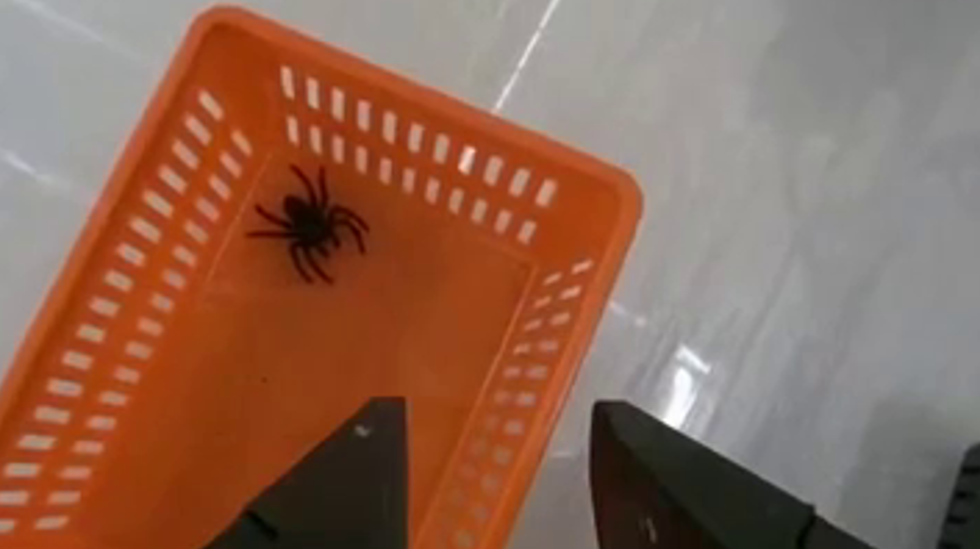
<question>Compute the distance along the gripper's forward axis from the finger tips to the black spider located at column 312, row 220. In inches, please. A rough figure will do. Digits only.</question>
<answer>6</answer>
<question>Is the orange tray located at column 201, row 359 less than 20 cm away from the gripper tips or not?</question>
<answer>yes</answer>
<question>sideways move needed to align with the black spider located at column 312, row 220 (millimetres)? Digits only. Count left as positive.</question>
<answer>42</answer>
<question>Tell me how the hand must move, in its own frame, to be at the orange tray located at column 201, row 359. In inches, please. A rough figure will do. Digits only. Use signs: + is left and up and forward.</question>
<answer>3, -2, 5</answer>
